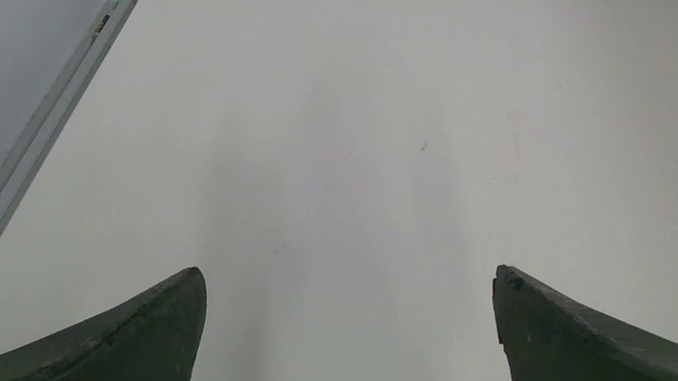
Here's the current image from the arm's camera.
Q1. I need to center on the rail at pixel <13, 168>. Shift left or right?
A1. left

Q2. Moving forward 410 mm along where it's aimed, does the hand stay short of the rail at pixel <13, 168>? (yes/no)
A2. no

